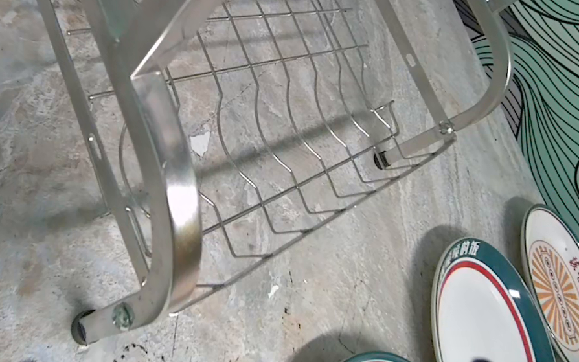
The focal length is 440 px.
- What's the distance from my viewpoint to pixel 506,174?
1: 350 millimeters 2: 635 millimeters 3: 2094 millimeters 4: 1153 millimeters
- 2
- Give me the depth of pixel 250,337.
1: 2112 millimeters 2: 302 millimeters 3: 577 millimeters 4: 1104 millimeters
- 2
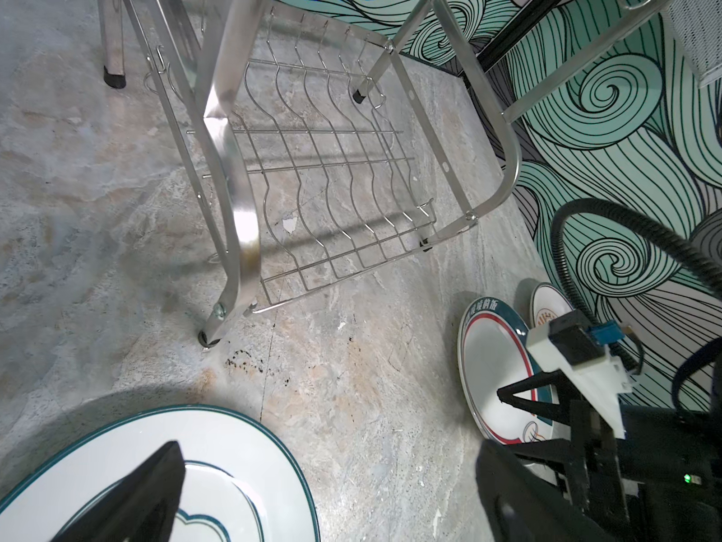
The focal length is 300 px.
- What's the distance from my viewpoint to pixel 171,385?
1: 93 millimeters 2: 206 millimeters 3: 63 millimeters 4: 139 millimeters
- 2
- Give me the depth of pixel 120,218.
1: 135 millimeters 2: 83 millimeters 3: 353 millimeters 4: 218 millimeters
- 4
